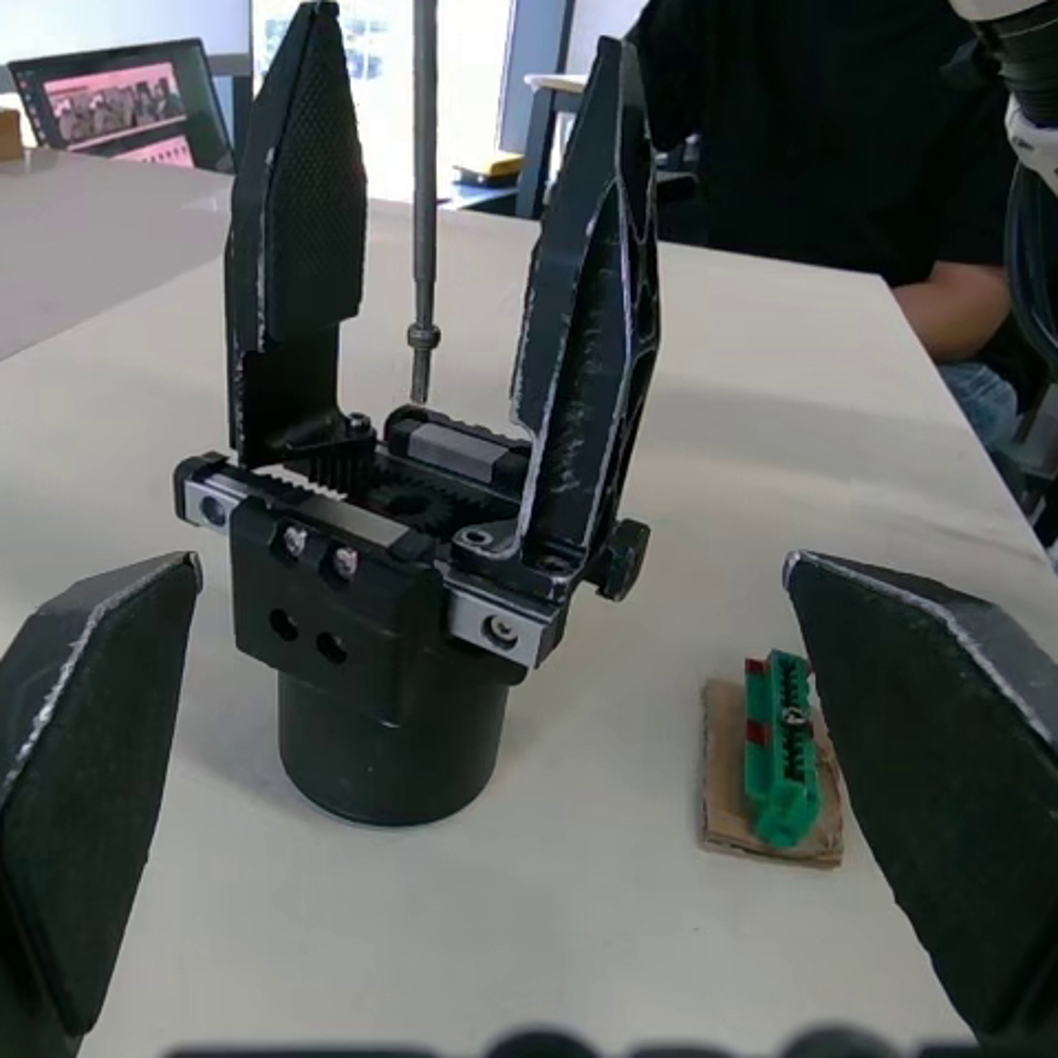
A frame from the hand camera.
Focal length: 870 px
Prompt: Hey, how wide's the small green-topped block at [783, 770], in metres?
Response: 0.014 metres

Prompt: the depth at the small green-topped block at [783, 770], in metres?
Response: 0.170 metres

